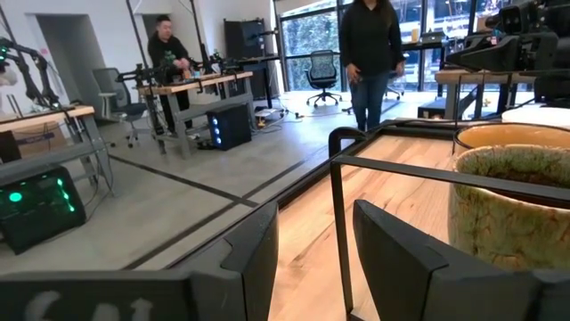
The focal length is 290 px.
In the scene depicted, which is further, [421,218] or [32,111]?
[32,111]

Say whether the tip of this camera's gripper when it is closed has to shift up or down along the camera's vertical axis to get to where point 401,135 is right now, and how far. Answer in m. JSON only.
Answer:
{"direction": "up", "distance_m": 0.094}

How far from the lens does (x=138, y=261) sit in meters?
1.606

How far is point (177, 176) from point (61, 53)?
9.802 ft

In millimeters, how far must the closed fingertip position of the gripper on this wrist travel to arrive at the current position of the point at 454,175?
87

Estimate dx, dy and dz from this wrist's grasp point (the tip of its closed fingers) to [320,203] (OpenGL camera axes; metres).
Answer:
(0.045, -0.050, -0.382)

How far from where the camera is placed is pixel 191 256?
0.378 meters

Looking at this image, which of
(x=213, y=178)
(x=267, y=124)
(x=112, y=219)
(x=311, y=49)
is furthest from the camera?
(x=311, y=49)

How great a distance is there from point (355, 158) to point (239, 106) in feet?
10.175

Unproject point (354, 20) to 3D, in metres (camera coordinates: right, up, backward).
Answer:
(0.483, 1.023, -2.064)

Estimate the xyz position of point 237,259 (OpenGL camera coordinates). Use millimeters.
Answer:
(-11, -21, -63)

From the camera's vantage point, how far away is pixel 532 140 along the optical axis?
303 mm

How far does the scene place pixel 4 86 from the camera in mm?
2231

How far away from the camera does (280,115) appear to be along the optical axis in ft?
13.719

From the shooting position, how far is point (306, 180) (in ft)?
1.803

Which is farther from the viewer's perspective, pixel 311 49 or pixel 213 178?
pixel 311 49

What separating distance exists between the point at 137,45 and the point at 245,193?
11.443ft

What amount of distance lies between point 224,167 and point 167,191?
1.872 feet

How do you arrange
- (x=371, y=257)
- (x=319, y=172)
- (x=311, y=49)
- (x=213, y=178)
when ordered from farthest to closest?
(x=311, y=49), (x=213, y=178), (x=319, y=172), (x=371, y=257)

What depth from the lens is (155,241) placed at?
1.765 m

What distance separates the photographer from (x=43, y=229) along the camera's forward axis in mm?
2031

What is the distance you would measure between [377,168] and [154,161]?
3.378 meters

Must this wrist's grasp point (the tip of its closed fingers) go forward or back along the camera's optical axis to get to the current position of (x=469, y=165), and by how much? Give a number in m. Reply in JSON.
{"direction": "forward", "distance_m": 0.149}

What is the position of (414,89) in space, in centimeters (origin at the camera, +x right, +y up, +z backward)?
(159.2, 92.4, -360.4)

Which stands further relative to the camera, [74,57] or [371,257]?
[74,57]

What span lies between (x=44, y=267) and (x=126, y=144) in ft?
8.523

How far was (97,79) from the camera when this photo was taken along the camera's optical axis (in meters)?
3.649
